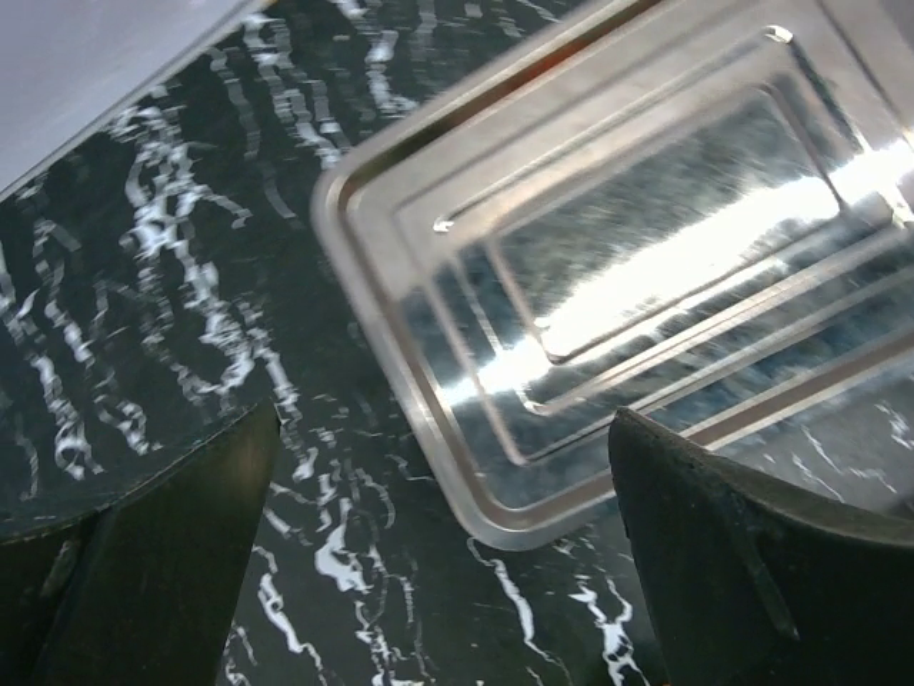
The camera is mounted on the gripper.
Q: Quick one: is the rectangular steel tray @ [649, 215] leftward of the tool tip?
A: Nope.
Q: If we only count the gripper's forward direction, how far is the rectangular steel tray from the fingertips in inches? No need to be exact. Answer in a sentence.
A: For the fingertips to be even with the rectangular steel tray, the arm must advance 7 inches.
